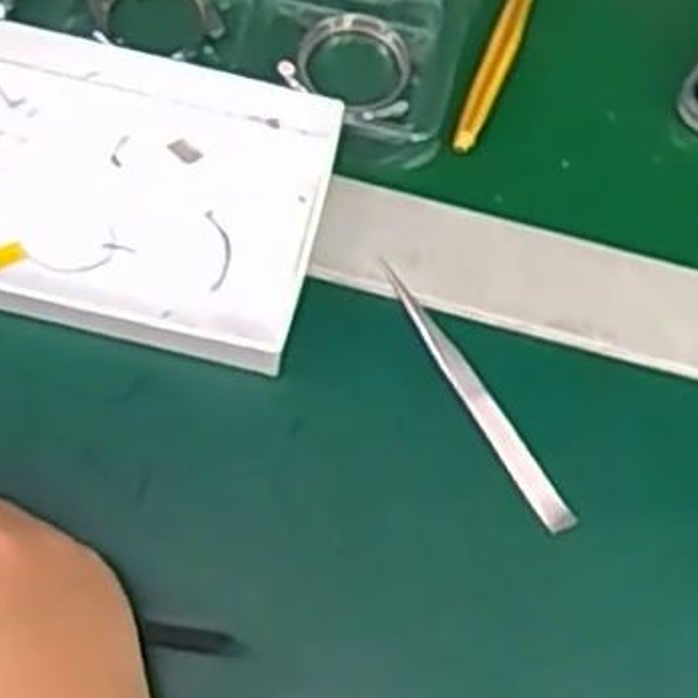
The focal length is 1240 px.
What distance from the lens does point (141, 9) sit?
1.616ft

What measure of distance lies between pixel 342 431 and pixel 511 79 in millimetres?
159

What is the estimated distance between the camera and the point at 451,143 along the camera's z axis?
0.468m

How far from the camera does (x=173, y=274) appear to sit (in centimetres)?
43.4

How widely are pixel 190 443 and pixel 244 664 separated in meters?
0.075

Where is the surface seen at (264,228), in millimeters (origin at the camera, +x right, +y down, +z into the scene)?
(-30, -43, 445)

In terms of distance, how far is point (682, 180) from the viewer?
0.487 metres

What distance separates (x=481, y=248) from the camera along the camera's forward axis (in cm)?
44.7

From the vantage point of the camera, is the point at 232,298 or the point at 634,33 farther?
the point at 634,33

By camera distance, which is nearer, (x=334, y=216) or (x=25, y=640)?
(x=25, y=640)

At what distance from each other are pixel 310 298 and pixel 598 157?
130 millimetres

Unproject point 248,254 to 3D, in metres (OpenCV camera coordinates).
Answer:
(-0.036, -0.034, 0.442)

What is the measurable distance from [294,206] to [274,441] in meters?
0.088

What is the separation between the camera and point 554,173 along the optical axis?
47.6 cm

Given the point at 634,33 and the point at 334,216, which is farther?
the point at 634,33

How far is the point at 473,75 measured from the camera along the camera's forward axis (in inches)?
18.67

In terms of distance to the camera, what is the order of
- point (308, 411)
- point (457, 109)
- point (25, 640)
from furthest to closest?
point (457, 109) > point (308, 411) > point (25, 640)

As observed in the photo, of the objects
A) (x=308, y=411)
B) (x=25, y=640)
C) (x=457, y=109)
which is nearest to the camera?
(x=25, y=640)

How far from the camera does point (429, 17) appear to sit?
0.482 meters

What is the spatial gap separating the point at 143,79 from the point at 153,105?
0.033 ft

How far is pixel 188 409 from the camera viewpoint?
1.381 feet

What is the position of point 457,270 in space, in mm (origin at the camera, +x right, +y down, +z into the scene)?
(39, -28, 445)

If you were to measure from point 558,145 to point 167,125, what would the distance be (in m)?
0.149
